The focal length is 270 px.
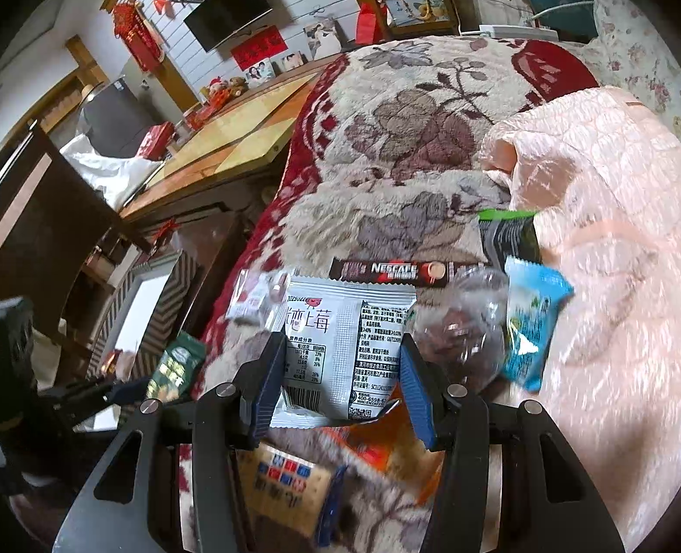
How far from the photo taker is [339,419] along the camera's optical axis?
4.18 inches

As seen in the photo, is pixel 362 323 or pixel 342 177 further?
pixel 342 177

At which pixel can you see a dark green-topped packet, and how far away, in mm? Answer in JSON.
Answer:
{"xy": [508, 241], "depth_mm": 151}

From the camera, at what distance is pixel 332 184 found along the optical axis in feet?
1.180

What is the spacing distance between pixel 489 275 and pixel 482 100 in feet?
0.788

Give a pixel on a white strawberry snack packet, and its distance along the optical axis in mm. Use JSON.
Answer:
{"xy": [344, 349], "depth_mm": 113}

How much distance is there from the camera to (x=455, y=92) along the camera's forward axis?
0.854 feet

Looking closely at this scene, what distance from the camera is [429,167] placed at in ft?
1.023

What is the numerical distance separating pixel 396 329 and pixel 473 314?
0.075 metres

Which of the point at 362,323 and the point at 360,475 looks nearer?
the point at 362,323

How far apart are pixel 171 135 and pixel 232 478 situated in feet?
5.890

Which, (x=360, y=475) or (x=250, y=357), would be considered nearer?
(x=360, y=475)

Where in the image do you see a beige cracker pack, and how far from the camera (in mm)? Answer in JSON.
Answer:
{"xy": [286, 482], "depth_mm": 140}

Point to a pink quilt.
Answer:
(604, 254)

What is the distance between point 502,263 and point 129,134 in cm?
307.7

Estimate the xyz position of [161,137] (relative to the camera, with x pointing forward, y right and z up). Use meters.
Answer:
(1.186, -1.070, 0.836)

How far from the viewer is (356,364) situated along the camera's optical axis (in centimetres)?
11.0

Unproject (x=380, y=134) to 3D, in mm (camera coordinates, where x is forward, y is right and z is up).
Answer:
(322, 53, 191)

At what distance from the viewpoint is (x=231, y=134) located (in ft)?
2.345

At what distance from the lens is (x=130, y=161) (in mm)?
1061

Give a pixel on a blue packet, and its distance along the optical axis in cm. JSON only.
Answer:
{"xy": [530, 323], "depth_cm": 12.6}

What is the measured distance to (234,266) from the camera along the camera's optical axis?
1.163ft
